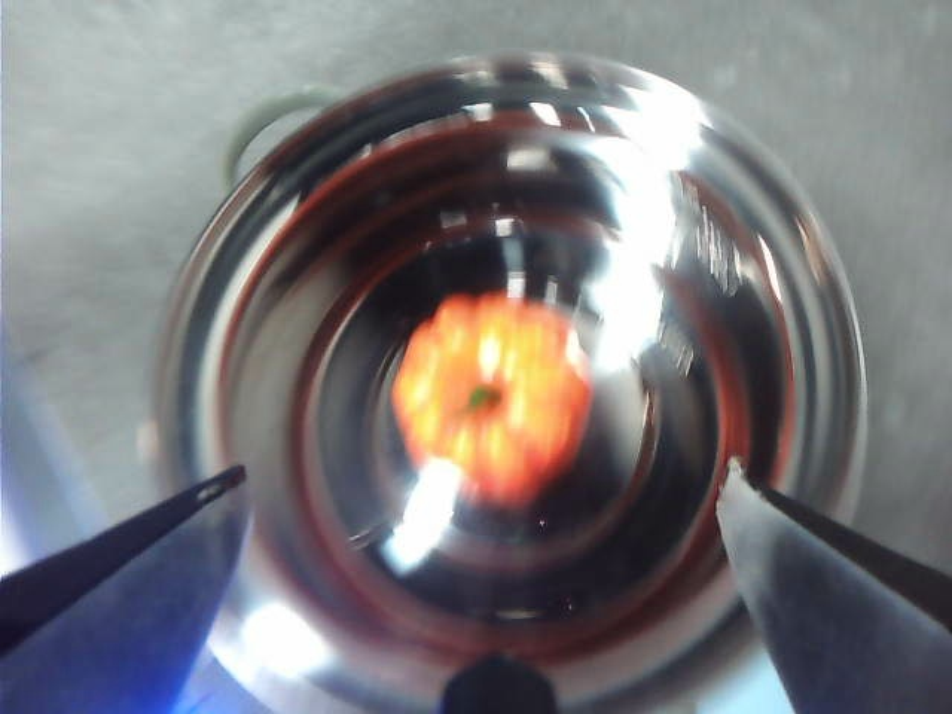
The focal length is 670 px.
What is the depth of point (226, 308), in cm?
25.4
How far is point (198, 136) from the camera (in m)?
0.428
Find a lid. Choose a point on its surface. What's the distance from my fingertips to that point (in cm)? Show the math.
Where the fingertips would meet: at (487, 484), depth ≈ 13.4 cm
Lid: at (573, 189), depth ≈ 27.7 cm
Forward = object depth - fingertip depth = 27.7 - 13.4 = 14.3 cm
Right of the fingertips ≈ 3.5 cm
Down from the fingertips ≈ -9.4 cm
Total distance = √(forward² + right² + down²) = √(14.3² + 3.5² + (-9.4)²) = 17.5 cm
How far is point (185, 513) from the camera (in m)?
0.094
